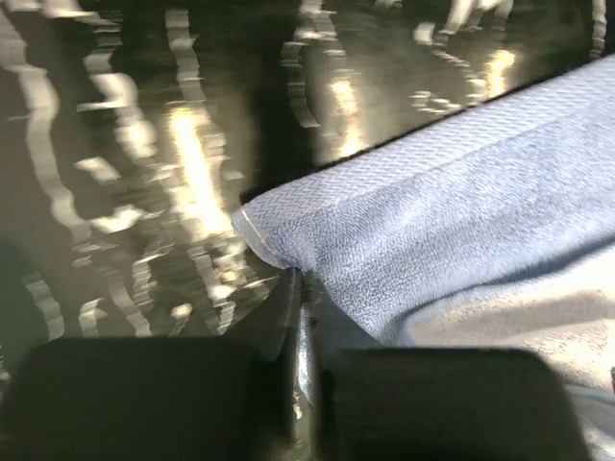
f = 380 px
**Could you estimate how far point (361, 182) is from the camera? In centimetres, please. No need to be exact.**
14 cm

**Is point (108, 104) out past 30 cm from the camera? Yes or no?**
no

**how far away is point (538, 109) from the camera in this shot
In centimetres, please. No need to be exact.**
14 cm

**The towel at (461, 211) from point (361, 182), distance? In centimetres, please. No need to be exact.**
4 cm

